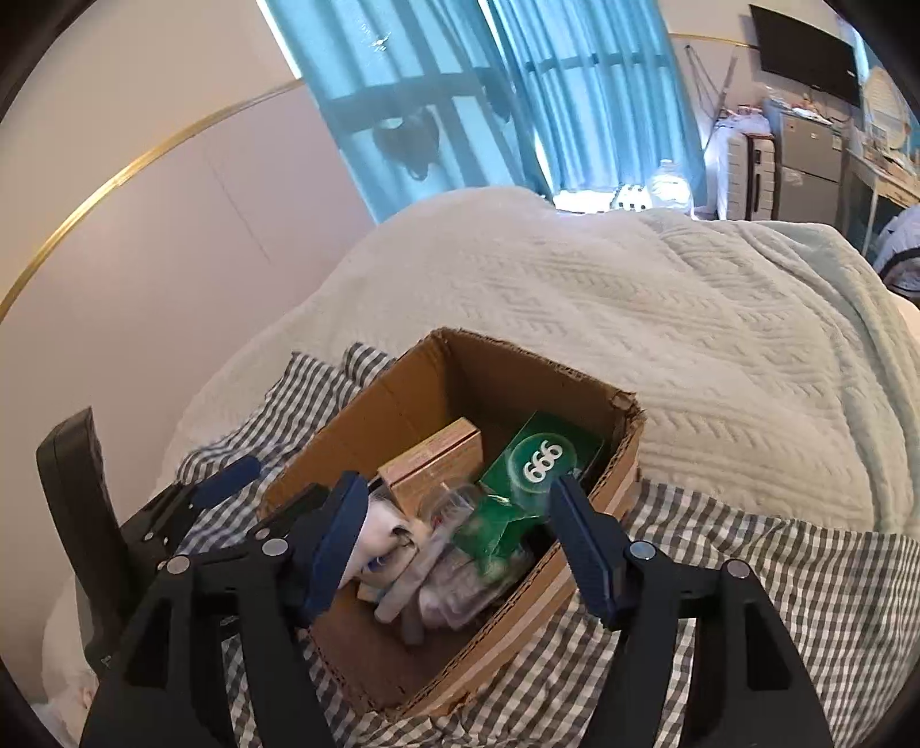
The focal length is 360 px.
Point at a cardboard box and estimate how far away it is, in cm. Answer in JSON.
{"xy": [452, 453], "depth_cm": 30.4}
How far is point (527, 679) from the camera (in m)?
0.210
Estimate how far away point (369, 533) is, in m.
0.253
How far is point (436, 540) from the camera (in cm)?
26.1
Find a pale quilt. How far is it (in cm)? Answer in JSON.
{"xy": [739, 317], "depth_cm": 36.5}
